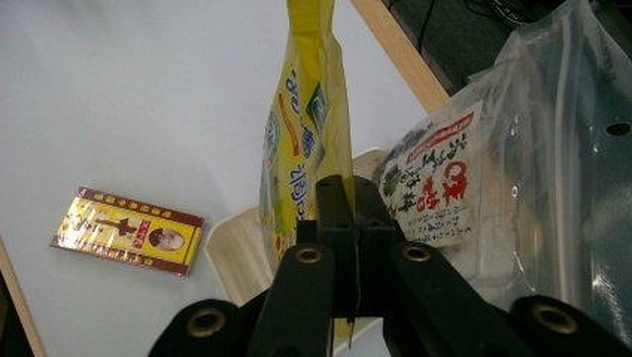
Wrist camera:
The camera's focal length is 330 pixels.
> Guess how far pixel (122,192) is from the lens. (in mm)
337 millimeters.
> Guess how far pixel (52,341) is from the lens. (in mm)
284 millimeters.
> Guess how far pixel (17,155) is from the lens. (in mm)
323 millimeters.
> Guess how far pixel (275,30) is from the lens. (in mm)
453 millimeters.
> Guess how far pixel (599,54) is from the lens. (in mm)
150 millimeters.
> Guess how far pixel (30,87) is from the lens. (in mm)
347 millimeters.
> depth from camera for pixel (130,152)
(in mm)
351 millimeters.
